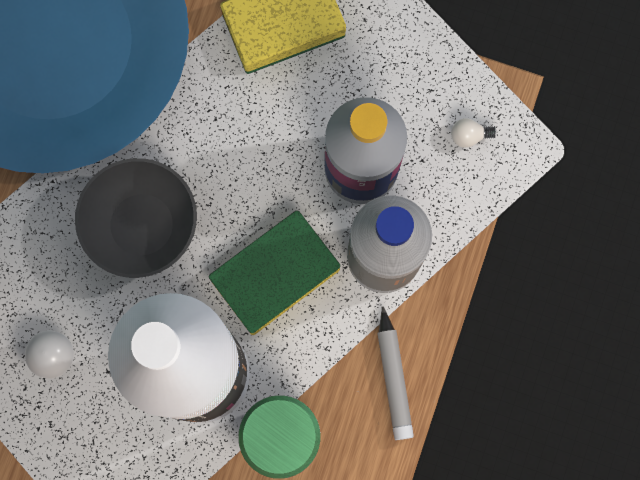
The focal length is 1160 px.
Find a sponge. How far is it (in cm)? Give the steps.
Position in the image: (274, 272)
Edges: (230, 305), (319, 239)
Size in the image = √((319 − 230)² + (305 − 239)²) = 111 px
True size ≈ 10.0 cm
Distance from the camera = focal length × true size ÷ size in the image = 1160 × 10.0 ÷ 111 = 104.5 cm
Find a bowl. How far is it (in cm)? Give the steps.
Position in the image: (135, 218)
Edges: (75, 218), (196, 218)
Size in the image = 196 − 75 = 121 px
True size ≈ 10.9 cm
Distance from the camera = focal length × true size ÷ size in the image = 1160 × 10.9 ÷ 121 = 104.5 cm
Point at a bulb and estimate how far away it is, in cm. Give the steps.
Position in the image: (470, 132)
Edges: (452, 137), (486, 126)
Size in the image = √((486 − 452)² + (137 − 126)²) = 36 px
True size ≈ 3.4 cm
Distance from the camera = focal length × true size ÷ size in the image = 1160 × 3.4 ÷ 36 = 109.6 cm
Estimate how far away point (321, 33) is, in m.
1.085
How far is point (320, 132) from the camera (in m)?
1.097
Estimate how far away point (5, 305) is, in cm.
106.8
